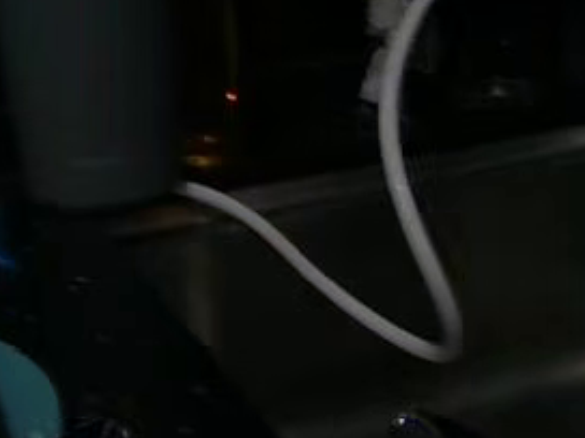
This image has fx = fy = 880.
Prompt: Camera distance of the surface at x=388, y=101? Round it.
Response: 0.54 m.

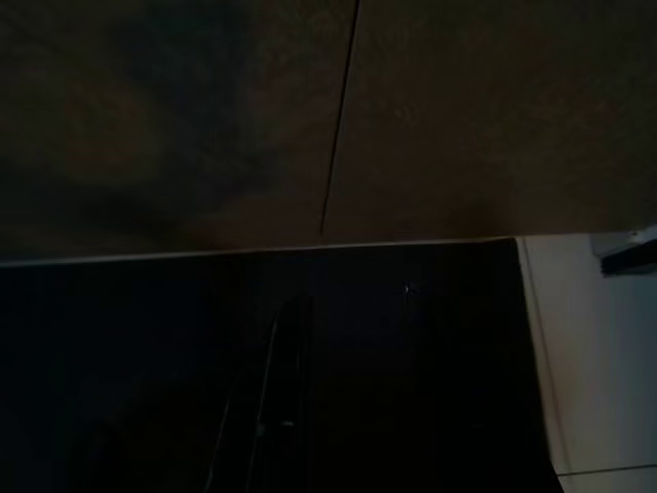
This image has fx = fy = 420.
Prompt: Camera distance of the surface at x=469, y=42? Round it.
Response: 0.26 m.

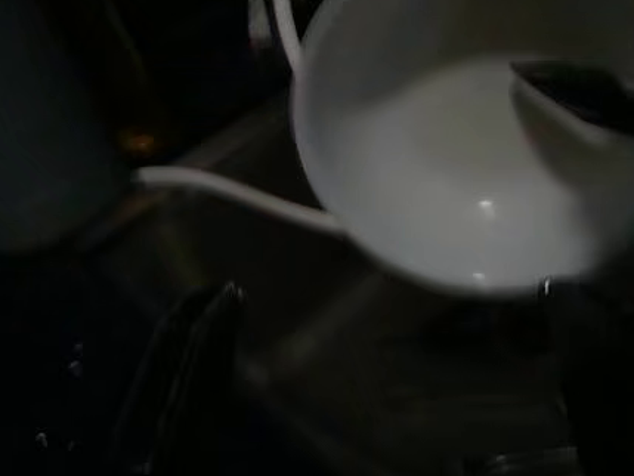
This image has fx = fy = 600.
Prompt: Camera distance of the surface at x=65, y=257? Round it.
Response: 0.39 m.

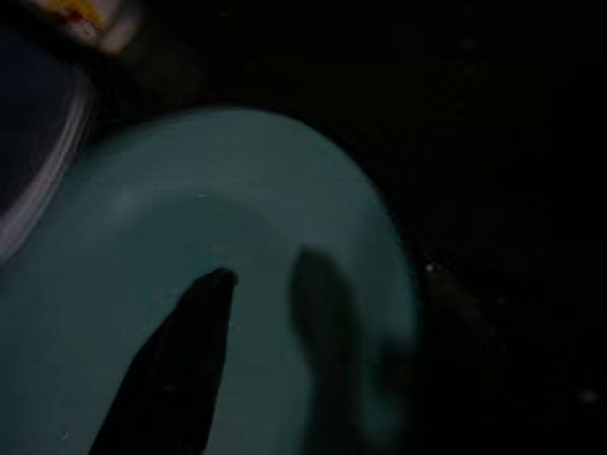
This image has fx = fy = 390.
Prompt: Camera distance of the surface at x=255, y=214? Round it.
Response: 0.16 m.

